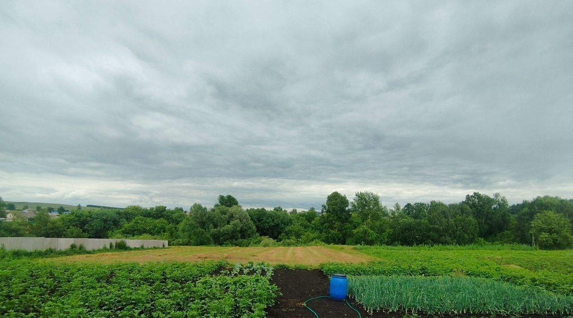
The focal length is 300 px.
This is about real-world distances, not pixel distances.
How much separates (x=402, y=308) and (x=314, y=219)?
158ft

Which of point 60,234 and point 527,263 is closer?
point 527,263

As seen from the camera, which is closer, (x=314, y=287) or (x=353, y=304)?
(x=353, y=304)

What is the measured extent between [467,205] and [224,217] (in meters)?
51.9

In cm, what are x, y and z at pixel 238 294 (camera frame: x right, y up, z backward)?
(-129, -363, -789)

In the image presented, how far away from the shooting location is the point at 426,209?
7006 cm

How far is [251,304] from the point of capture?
7.08m

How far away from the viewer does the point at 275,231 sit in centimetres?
6138

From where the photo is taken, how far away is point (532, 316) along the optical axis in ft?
25.5

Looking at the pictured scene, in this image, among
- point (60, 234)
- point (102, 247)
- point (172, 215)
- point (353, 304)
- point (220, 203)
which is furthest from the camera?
point (172, 215)

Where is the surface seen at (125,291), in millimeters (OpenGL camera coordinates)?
(-4213, -3463, -7734)

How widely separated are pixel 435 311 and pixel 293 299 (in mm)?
3918

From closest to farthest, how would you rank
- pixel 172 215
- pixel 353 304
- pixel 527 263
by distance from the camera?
pixel 353 304 < pixel 527 263 < pixel 172 215

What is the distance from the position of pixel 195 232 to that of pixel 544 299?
45.6 meters

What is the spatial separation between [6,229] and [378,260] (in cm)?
4404

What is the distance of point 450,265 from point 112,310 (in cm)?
1541

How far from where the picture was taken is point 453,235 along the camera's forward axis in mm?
49188

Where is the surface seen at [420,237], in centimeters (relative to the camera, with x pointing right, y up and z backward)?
(2136, -1244, -4706)

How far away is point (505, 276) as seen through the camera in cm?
1203

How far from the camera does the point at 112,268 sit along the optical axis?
12648mm

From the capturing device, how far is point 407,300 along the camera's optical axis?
7867 millimetres

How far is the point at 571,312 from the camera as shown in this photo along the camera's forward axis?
8.03 metres

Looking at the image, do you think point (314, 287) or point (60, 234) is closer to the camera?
point (314, 287)
